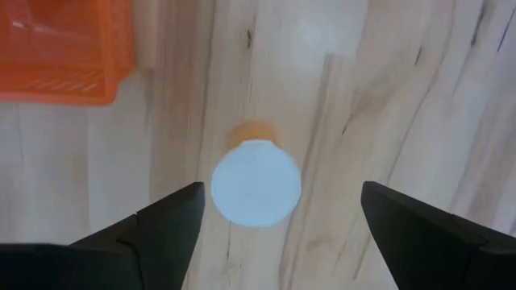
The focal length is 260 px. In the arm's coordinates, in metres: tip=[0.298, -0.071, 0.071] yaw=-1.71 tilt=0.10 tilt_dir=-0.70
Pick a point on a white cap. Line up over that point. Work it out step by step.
White cap: at (256, 176)
Going straight down, the gripper lands at: (278, 174)
Offset right in the picture ≈ -0.011 m
Offset up in the picture ≈ -0.001 m
Picture right, in the arm's axes = (cos(yaw), sin(yaw)) = (cos(-1.71), sin(-1.71)) = (-0.139, -0.990)
Picture up, in the arm's axes = (-sin(yaw), cos(yaw)) = (0.990, -0.139)
Move = offset right × picture right + offset up × picture up = -0.011 × (-0.139, -0.990) + (-0.001) × (0.990, -0.139) = (0.001, 0.011) m
Target = tip + move = (0.298, -0.071) + (0.001, 0.011) = (0.299, -0.060) m
Length of the move = √(0.001² + 0.011²) = 0.011 m
Lined up already (within 0.02 m)? 0.011 < 0.02, so yes
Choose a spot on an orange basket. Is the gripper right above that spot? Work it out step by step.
Orange basket: at (67, 51)
Going straight down, the gripper lands at: (278, 174)
Offset right in the picture ≈ -0.129 m
Offset up in the picture ≈ 0.061 m
Picture right, in the arm's axes = (cos(yaw), sin(yaw)) = (cos(-1.71), sin(-1.71)) = (-0.139, -0.990)
Picture up, in the arm's axes = (-sin(yaw), cos(yaw)) = (0.990, -0.139)
Move = offset right × picture right + offset up × picture up = -0.129 × (-0.139, -0.990) + 0.061 × (0.990, -0.139) = (0.078, 0.119) m
Target = tip + move = (0.298, -0.071) + (0.078, 0.119) = (0.376, 0.048) m
Length of the move = √(0.078² + 0.119²) = 0.142 m
Lined up (within 0.02 m)? 0.142 ≥ 0.02, so no
